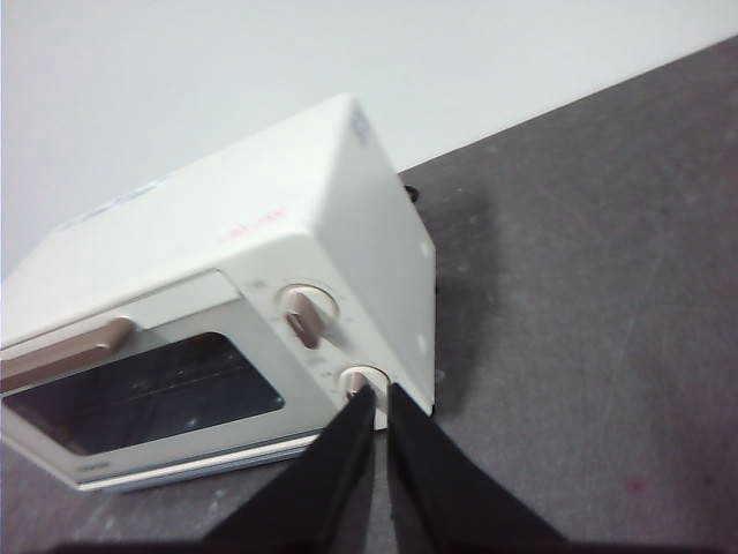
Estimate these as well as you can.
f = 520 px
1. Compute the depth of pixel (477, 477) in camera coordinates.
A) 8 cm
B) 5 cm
A) 8 cm
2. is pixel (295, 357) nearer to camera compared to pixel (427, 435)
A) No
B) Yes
A) No
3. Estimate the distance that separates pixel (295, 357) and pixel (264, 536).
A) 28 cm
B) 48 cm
A) 28 cm
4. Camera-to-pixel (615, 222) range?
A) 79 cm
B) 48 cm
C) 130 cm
B) 48 cm
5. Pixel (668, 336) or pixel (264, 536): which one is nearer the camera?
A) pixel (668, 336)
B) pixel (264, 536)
B) pixel (264, 536)
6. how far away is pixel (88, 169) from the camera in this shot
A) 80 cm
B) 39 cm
A) 80 cm
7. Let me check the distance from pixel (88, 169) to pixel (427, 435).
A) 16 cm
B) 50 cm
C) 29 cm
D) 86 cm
D) 86 cm
